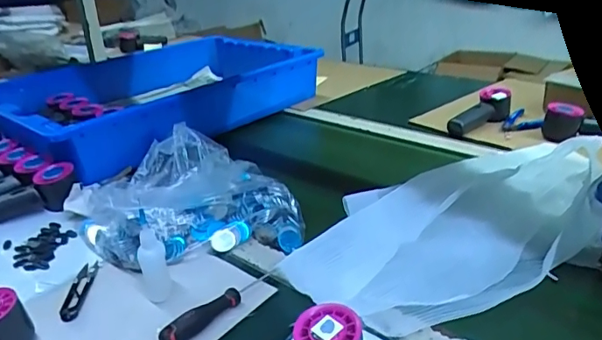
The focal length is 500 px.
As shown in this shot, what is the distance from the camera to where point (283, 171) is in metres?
0.873

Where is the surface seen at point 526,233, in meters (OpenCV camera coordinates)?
(0.265, 0.075, 0.591)

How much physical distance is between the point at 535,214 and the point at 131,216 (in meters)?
0.487

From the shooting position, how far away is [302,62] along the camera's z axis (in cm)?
110.0

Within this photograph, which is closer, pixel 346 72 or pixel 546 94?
pixel 546 94

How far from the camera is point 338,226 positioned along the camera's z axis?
590 mm

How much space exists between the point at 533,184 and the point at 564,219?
3.60 inches

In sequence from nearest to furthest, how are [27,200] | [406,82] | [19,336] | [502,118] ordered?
[19,336] < [27,200] < [502,118] < [406,82]

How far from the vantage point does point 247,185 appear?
695 mm

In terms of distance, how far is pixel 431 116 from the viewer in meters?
1.006

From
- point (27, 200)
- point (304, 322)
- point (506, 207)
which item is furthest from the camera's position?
point (27, 200)

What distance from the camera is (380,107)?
1258 millimetres

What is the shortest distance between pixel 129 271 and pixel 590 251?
53.7cm

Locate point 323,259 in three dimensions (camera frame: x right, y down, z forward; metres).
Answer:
(0.025, 0.099, 0.556)

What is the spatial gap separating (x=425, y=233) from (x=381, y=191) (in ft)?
0.320

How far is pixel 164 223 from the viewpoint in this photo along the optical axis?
0.607m

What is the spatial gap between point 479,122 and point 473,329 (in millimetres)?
554

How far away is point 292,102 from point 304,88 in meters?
0.042

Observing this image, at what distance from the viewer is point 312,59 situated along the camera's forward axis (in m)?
1.124

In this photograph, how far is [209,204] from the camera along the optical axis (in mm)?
670

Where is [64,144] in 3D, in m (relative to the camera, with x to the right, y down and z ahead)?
(-0.357, -0.039, 0.757)

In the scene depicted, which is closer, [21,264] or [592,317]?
[592,317]

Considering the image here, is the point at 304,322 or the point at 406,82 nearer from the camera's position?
the point at 304,322
